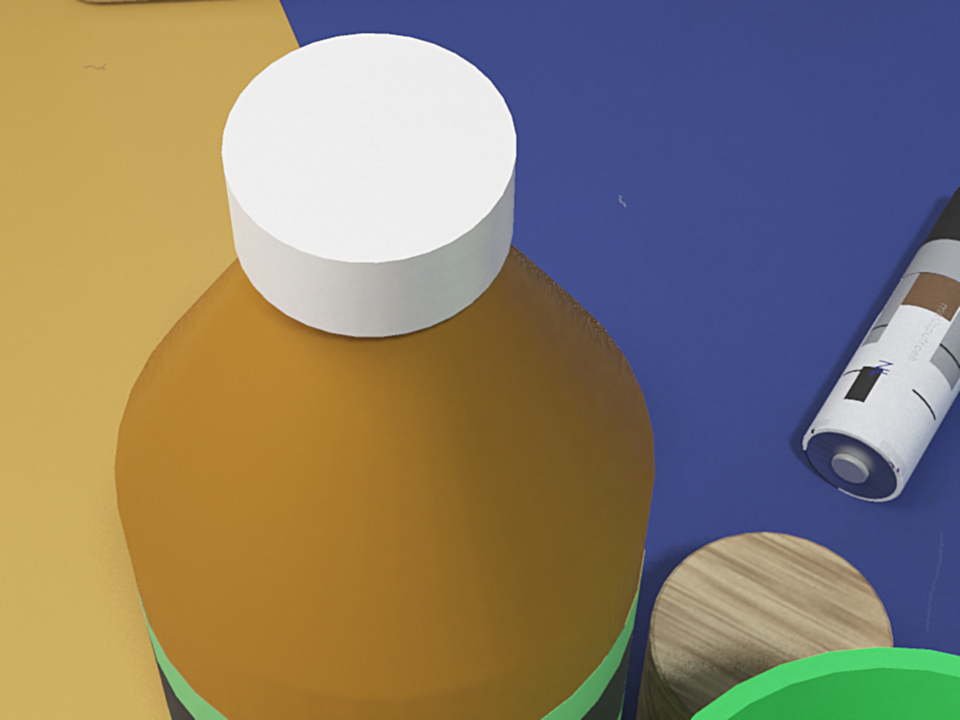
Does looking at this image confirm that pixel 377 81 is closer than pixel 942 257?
Yes

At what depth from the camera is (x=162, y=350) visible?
275 mm

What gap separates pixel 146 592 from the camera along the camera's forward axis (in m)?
0.273

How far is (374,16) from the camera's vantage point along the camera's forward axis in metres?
0.501

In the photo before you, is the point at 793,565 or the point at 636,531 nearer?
the point at 636,531

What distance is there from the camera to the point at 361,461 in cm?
24.4

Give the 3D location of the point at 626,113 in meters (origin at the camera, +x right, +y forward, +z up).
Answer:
(0.032, 0.486, 0.054)

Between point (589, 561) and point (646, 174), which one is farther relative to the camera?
point (646, 174)

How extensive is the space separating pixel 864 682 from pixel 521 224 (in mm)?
191

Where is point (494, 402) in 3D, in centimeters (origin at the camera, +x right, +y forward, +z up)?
(0.2, 24.6, -0.5)

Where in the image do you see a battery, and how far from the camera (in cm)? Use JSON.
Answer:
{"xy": [896, 377], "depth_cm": 42.3}

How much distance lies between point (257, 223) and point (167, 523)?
0.054 meters

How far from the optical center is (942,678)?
0.295 meters

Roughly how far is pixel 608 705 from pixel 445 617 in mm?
55

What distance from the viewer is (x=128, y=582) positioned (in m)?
0.423

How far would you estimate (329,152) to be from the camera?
0.227 metres

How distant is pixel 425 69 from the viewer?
0.233 metres

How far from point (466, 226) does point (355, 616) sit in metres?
0.055
